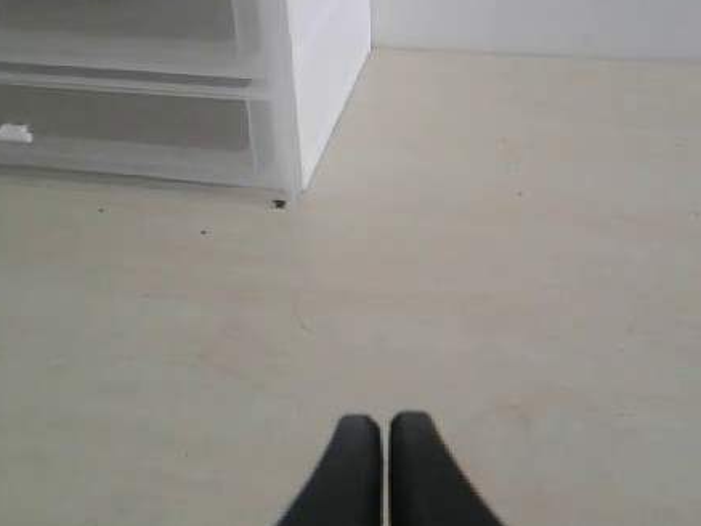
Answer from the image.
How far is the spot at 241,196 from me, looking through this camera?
497 mm from the camera.

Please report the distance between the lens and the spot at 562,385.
357 mm.

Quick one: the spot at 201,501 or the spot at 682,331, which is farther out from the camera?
The spot at 682,331 is farther.

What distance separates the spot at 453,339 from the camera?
Somewhere near 384 mm.

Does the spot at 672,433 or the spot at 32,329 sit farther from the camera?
The spot at 32,329, it's more distant.

